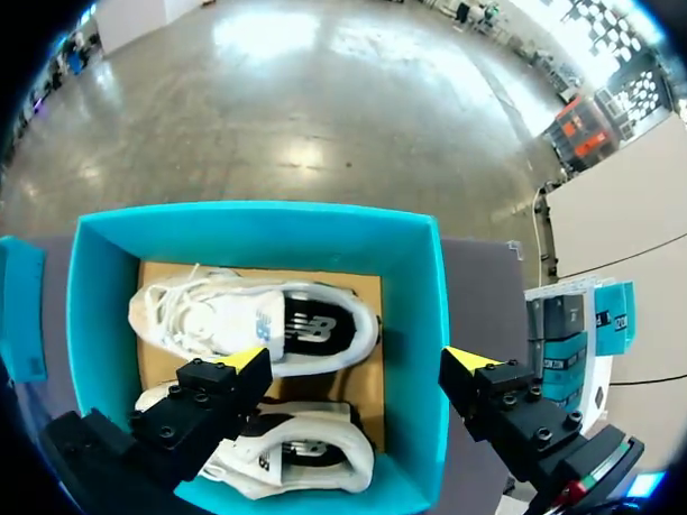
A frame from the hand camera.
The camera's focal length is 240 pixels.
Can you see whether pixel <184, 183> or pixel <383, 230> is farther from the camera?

pixel <184, 183>

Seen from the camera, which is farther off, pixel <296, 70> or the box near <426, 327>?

pixel <296, 70>

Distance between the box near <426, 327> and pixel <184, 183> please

roughly 141.7 cm

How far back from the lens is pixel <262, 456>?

roughly 14.6 cm

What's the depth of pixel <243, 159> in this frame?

roughly 119.4 cm

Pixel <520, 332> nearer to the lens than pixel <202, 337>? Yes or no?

no

